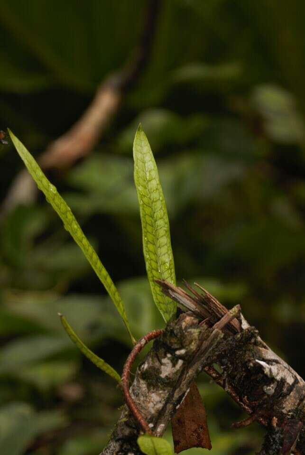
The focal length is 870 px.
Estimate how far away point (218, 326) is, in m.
0.36
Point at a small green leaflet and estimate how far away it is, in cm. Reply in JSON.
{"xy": [70, 226], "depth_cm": 38.7}
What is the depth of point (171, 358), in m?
0.36
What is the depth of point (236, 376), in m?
0.38
